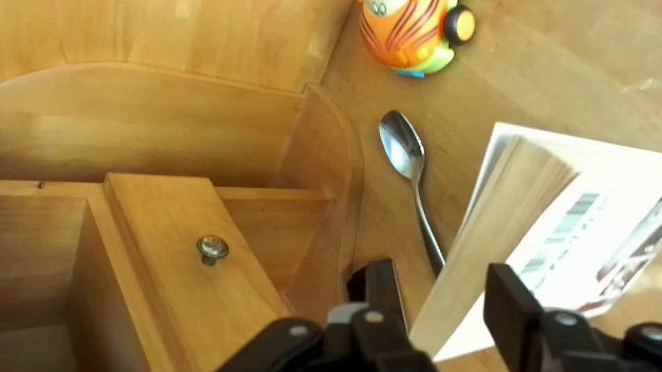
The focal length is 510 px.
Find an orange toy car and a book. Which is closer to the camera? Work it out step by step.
Orange toy car: pixel (414, 22), depth ≈ 39.3 cm
Book: pixel (581, 201), depth ≈ 19.3 cm
Compare the depths: 19.3 < 39.3
Closer: book
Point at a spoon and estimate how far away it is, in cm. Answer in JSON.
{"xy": [402, 144], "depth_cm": 45.4}
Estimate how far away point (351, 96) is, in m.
0.527
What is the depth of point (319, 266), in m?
0.553
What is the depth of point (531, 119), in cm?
37.5
